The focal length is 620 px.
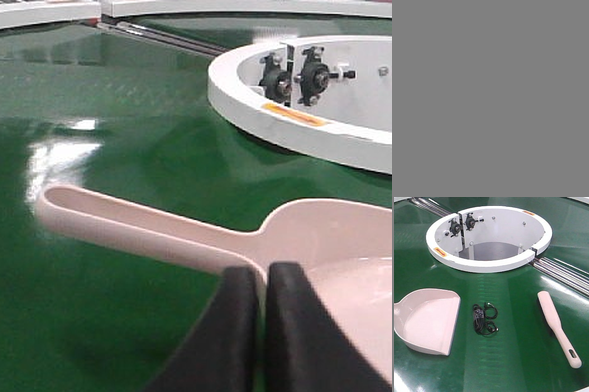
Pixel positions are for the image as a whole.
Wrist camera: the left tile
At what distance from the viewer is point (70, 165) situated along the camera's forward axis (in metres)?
0.628

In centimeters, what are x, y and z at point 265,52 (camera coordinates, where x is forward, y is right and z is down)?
(97.3, 11.0, -22.8)

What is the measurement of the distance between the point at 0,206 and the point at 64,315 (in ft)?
0.553

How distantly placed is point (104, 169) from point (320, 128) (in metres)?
0.221

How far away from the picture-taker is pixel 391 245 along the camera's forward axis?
463 mm

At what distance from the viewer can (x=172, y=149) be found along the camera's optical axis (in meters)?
0.674

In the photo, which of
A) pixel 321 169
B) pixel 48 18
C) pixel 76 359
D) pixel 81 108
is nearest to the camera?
pixel 76 359

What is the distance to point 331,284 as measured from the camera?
0.434 metres

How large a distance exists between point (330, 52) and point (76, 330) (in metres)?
0.832

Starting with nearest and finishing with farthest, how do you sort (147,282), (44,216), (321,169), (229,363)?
(229,363) < (44,216) < (147,282) < (321,169)

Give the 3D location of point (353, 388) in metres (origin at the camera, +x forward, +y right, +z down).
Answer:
(0.076, 0.019, 0.023)

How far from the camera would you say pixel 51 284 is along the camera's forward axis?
439mm

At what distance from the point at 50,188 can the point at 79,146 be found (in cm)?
33.2

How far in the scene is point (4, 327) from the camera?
0.398m

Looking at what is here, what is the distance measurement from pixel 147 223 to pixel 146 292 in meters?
0.091

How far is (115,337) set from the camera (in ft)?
1.279

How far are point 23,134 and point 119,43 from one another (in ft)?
1.673

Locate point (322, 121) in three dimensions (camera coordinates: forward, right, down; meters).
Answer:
(0.650, 0.134, -0.078)

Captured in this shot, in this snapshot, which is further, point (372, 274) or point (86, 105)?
point (86, 105)

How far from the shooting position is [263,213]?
54.3 cm

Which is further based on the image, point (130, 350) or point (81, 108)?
point (81, 108)

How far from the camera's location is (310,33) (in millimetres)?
1376

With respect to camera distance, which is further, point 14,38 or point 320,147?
point 14,38
